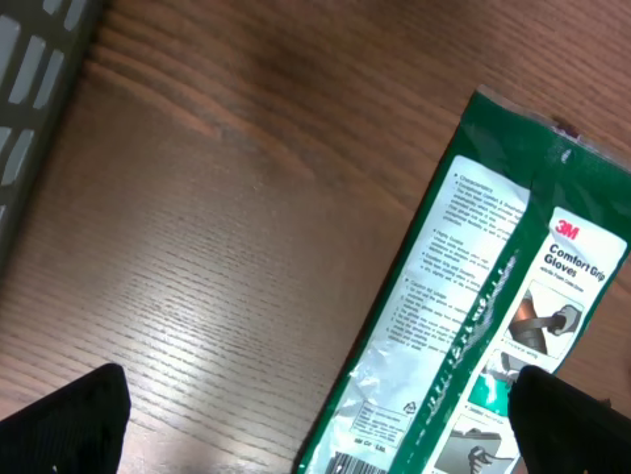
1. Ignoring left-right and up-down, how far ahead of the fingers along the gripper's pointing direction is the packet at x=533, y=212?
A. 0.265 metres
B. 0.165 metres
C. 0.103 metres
B
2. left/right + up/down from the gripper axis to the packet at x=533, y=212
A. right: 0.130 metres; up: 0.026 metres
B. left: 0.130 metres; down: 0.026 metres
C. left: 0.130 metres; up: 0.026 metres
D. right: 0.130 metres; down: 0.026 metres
D
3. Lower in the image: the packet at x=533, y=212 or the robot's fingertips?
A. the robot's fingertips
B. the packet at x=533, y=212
A
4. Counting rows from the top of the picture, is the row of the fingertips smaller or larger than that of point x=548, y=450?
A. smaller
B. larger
A
